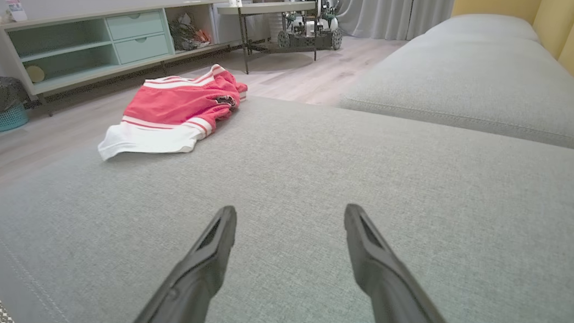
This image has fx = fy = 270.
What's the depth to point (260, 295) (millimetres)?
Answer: Around 188 millimetres
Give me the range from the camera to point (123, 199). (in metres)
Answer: Around 0.290 metres
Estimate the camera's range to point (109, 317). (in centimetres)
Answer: Around 19.7 centimetres
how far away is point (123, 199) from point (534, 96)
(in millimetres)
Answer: Around 733 millimetres
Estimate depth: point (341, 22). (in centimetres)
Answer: Around 363.8 centimetres
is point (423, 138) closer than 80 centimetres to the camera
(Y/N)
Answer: Y
